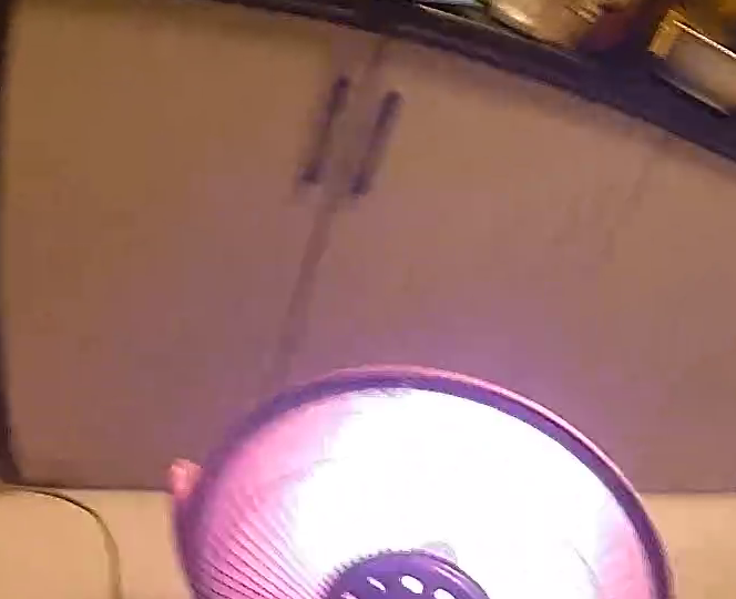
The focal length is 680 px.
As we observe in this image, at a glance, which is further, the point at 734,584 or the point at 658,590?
the point at 734,584

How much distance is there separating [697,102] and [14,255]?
85.3 cm

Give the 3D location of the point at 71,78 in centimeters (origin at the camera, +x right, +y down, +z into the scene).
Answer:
(-30.8, -23.7, 63.0)

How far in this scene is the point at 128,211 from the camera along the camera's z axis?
28.57 inches

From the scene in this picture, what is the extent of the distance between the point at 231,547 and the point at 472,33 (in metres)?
0.548

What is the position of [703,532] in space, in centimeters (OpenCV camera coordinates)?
(68.9, 46.9, 122.6)

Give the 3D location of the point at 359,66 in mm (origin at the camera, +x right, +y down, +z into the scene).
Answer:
(-17, -245, 689)

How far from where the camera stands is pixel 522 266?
871 mm

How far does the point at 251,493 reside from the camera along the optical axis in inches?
19.41

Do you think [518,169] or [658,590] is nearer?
[658,590]

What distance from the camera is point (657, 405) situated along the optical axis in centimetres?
108.7

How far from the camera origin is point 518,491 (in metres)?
0.462

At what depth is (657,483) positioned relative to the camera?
1238mm

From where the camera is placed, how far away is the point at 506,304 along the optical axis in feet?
2.963

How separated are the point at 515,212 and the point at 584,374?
331 millimetres

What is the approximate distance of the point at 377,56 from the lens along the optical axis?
0.685m

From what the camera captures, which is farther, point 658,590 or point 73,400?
point 73,400

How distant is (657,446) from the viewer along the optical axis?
1.162 meters

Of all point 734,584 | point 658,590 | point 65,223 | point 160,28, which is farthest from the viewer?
point 734,584

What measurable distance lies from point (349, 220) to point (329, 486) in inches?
15.07

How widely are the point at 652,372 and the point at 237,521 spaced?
0.784 m

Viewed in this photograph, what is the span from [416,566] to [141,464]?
1.970 feet

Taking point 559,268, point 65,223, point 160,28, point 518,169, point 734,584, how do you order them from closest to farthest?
point 160,28 < point 65,223 < point 518,169 < point 559,268 < point 734,584
